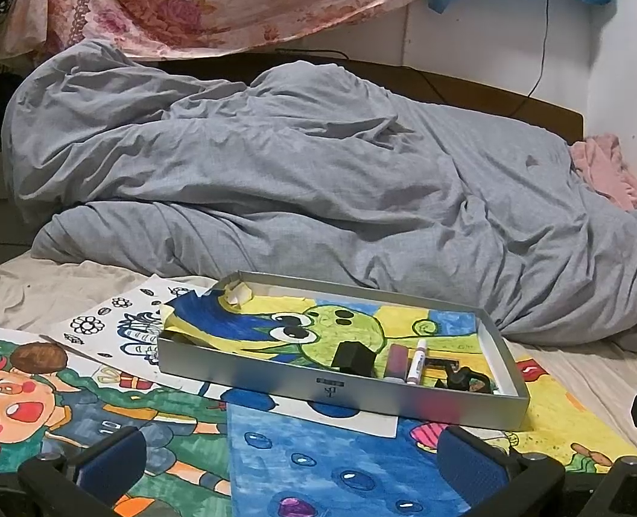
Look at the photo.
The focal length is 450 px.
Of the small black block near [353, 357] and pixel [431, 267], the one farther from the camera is pixel [431, 267].
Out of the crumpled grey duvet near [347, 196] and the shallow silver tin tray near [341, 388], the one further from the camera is the crumpled grey duvet.
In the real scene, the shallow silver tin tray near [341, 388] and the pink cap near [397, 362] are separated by 97 mm, point to point.
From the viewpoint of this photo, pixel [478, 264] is 617 mm away.
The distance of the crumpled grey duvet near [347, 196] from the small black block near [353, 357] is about 328 mm.
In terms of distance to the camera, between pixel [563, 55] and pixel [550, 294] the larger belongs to pixel [563, 55].
